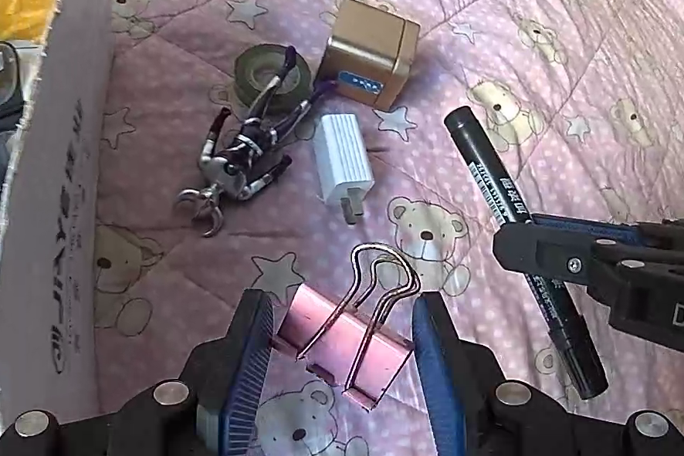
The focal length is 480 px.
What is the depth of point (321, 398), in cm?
21.4
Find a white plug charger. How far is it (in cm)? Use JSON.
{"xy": [341, 163], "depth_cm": 24.6}
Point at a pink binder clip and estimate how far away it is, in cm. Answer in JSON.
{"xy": [345, 337], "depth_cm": 12.2}
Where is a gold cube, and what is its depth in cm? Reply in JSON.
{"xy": [372, 55], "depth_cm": 26.7}
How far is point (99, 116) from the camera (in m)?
0.225
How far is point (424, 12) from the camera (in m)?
0.363
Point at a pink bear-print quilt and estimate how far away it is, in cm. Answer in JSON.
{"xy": [573, 28], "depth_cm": 42.0}
